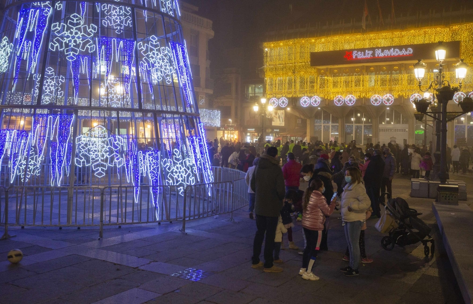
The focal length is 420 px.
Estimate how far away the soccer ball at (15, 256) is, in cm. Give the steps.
Opposite edges: (7, 256), (23, 256)
Actual size ≈ 25.3 cm
Size in pixels = 23 - 7 = 16 px
Distance from the camera = focal length · actual size / size in pixels = 420 · 25.3 / 16 = 664.1 cm
